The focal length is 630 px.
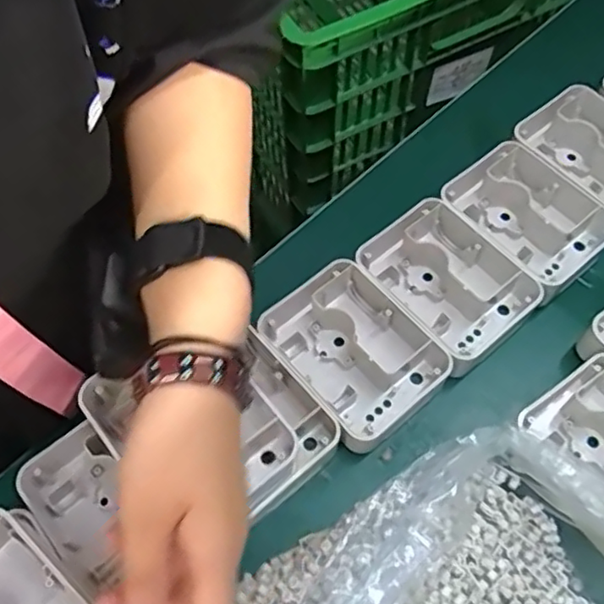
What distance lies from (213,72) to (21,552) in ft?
1.032

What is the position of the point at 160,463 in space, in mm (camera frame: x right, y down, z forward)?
(-57, 65, 255)

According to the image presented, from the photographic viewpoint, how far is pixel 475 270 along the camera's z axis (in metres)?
0.541

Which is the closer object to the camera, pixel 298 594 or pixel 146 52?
pixel 146 52

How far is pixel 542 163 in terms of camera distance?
545 millimetres

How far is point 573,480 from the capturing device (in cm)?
39.4

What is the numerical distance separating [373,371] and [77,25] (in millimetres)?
347

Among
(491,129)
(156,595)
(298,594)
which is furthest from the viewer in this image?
(491,129)

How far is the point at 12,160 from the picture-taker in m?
0.229

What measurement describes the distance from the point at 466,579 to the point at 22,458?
12.03 inches

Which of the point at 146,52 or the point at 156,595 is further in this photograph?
the point at 146,52

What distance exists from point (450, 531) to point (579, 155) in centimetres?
36.8

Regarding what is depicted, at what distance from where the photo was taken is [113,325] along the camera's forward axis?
1.025 feet

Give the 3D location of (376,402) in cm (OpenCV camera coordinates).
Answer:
(5.8, 7.7, 48.6)

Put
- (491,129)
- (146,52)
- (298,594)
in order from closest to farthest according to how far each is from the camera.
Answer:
(146,52)
(298,594)
(491,129)

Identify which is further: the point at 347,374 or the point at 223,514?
the point at 347,374

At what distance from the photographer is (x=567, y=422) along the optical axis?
1.540ft

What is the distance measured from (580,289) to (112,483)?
1.335ft

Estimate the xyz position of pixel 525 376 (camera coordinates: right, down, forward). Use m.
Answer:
(0.178, 0.059, 0.500)

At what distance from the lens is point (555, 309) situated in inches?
20.92

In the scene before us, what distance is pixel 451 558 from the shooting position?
0.395 metres

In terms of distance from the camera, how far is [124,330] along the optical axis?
31.4 cm

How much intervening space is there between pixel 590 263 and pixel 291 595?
1.159 ft
